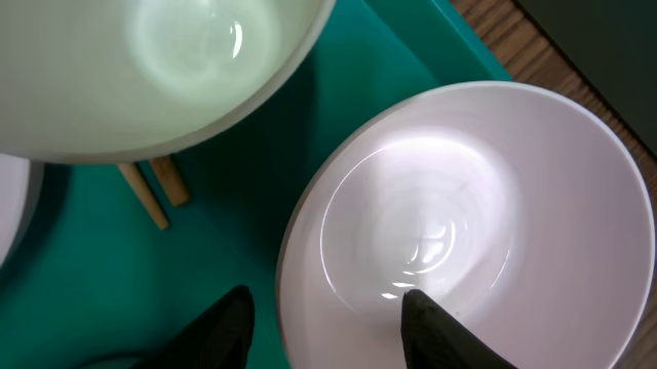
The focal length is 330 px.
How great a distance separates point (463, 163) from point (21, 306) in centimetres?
18.7

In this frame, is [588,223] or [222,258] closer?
[588,223]

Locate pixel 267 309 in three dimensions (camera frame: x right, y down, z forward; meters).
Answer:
(-0.027, 0.054, 0.144)

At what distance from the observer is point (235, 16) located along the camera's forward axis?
12.3 centimetres

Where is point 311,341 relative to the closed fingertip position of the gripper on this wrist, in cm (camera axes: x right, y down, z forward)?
(-0.5, 1.7, 1.3)

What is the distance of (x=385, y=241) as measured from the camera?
136mm

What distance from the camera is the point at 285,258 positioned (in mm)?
89

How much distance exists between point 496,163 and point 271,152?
0.087m

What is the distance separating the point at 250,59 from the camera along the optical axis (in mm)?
125

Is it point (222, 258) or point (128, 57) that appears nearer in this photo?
point (128, 57)

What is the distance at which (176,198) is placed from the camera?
0.126 m

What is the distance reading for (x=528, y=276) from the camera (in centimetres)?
13.2

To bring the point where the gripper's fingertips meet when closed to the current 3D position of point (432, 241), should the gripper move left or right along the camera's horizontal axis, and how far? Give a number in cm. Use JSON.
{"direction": "right", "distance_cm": 4.4}

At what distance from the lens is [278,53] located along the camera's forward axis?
121 millimetres

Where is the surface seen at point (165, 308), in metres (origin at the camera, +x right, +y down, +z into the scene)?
(-0.069, 0.052, 0.140)

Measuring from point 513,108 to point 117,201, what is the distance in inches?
5.67

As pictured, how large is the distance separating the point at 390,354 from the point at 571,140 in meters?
0.098

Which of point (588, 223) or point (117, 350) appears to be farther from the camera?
point (117, 350)

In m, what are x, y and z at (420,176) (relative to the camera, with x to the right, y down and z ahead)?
(0.036, -0.003, 0.133)

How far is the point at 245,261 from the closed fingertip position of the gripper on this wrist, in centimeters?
5.6

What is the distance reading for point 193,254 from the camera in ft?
0.449

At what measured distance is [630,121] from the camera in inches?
5.78

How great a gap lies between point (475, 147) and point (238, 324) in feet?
0.335

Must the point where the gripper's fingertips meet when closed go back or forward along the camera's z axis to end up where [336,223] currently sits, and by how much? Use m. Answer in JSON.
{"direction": "forward", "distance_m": 0.038}

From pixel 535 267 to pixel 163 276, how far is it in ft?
0.492
